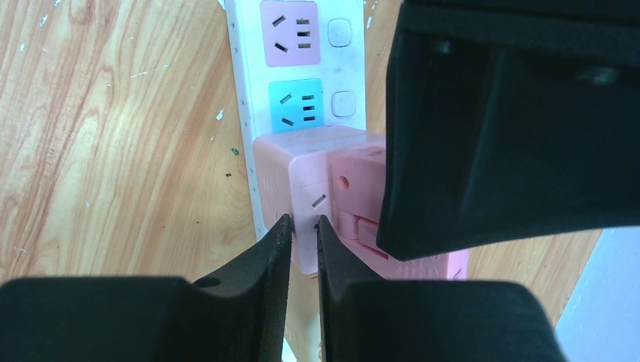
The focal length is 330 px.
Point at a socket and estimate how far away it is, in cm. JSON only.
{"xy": [287, 16], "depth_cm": 17.7}
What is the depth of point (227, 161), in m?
0.21
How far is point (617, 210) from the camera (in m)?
0.06
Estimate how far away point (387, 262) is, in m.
0.13
